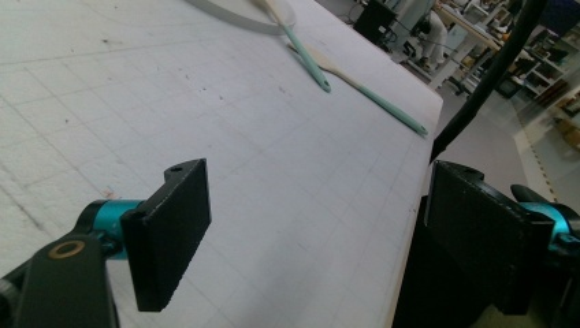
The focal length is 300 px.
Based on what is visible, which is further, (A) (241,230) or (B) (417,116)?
(B) (417,116)

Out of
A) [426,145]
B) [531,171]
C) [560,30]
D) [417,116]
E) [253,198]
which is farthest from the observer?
[560,30]

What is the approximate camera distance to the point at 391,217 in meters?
0.235

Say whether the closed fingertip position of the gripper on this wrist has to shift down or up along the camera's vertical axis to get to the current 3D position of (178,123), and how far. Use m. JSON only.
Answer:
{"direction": "up", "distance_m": 0.034}

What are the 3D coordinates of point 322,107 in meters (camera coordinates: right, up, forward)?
(0.033, 0.058, 0.306)

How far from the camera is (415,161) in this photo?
1.067 feet

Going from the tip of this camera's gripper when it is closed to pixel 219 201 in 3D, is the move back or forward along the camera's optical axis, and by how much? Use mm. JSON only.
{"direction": "forward", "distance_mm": 54}

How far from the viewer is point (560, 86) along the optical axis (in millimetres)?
4350

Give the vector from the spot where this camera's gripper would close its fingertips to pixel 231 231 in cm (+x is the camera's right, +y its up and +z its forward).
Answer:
(-4.1, -2.9, 4.5)

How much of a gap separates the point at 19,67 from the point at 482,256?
0.759 feet

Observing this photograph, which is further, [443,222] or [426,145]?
[426,145]

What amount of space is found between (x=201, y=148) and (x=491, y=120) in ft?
12.955

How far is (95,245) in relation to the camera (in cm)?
5.9

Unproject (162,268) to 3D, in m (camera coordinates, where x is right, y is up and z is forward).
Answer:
(-0.029, -0.024, 0.068)

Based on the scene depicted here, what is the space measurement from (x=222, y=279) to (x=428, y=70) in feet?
11.555

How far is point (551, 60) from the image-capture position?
4098 mm

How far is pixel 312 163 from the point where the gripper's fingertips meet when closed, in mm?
120

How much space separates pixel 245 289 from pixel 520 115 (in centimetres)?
546.8

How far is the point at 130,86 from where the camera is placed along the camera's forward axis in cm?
19.4

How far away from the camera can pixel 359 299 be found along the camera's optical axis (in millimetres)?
168

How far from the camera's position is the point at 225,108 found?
22.7 cm

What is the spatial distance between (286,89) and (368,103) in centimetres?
13.0

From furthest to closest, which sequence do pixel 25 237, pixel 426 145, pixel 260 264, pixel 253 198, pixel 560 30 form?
pixel 560 30, pixel 426 145, pixel 253 198, pixel 260 264, pixel 25 237

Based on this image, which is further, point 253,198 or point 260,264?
point 253,198

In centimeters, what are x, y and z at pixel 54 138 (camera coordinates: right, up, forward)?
(-11.7, 1.3, 14.6)

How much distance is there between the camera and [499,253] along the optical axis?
0.231 ft

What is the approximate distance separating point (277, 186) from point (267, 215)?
2.6 cm
